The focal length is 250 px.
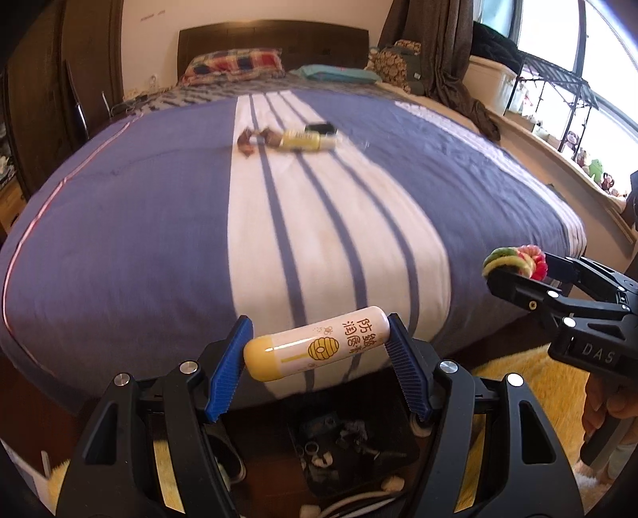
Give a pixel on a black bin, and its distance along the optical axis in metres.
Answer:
(355,450), 0.435 metres

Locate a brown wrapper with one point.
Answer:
[245,142]

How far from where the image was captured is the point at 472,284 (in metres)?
0.23

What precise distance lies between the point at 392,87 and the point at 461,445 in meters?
1.84

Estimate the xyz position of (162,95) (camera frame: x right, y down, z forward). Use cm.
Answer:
(-91.4, -93.8, 97.1)

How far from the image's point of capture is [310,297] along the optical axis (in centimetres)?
18.9

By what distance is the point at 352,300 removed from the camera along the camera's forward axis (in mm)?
197

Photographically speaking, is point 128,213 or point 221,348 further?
point 128,213

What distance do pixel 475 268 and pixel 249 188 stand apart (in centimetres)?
26.9

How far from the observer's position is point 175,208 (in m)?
0.23

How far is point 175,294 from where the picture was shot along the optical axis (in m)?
0.17

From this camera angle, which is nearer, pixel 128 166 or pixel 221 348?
pixel 221 348

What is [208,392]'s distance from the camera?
0.07m

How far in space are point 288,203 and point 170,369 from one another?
0.646ft

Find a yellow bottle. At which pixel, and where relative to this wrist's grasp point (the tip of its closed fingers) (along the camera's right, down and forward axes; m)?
[304,141], offset (-0.022, -0.207, 0.209)

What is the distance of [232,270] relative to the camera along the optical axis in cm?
18.6

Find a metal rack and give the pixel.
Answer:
(557, 71)

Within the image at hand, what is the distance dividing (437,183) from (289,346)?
311 millimetres

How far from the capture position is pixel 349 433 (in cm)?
46.8

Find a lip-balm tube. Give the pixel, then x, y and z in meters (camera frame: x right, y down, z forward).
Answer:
[316, 348], at (-0.001, 0.038, 0.097)

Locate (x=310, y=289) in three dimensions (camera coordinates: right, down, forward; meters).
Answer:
(-0.007, 0.026, 0.189)

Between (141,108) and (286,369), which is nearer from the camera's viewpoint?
(286,369)
